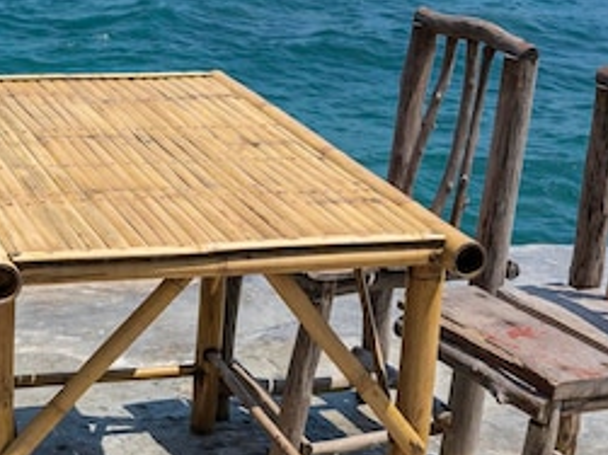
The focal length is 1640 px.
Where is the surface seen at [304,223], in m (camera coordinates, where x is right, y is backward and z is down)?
(0.00, -4.32, -0.01)

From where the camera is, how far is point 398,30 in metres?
19.7

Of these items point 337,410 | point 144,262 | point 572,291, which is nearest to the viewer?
point 144,262

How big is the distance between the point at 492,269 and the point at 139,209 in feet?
5.58

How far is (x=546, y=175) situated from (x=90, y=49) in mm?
5404

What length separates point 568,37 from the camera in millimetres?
20297

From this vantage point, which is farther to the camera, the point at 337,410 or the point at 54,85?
the point at 337,410

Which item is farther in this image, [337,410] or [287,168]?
[337,410]

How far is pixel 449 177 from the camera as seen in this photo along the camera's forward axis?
5739 mm

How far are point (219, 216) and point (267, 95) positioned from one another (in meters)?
12.8

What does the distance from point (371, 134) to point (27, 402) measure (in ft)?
32.5

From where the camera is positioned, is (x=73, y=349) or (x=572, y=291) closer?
(x=572, y=291)

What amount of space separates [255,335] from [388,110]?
10032mm

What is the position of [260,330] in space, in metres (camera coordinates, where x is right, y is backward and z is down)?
(-0.19, -7.34, 0.46)

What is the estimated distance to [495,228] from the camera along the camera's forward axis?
5663mm

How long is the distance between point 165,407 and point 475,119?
188 cm

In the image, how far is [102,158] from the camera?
4.84m

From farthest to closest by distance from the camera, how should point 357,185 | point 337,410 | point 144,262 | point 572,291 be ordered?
point 337,410, point 572,291, point 357,185, point 144,262

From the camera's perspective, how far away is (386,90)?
57.9 ft

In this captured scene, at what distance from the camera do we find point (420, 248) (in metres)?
4.26

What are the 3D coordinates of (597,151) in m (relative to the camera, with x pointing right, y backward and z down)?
(0.95, -5.47, -0.24)

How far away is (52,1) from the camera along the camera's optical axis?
19768 mm

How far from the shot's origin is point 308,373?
19.0 feet
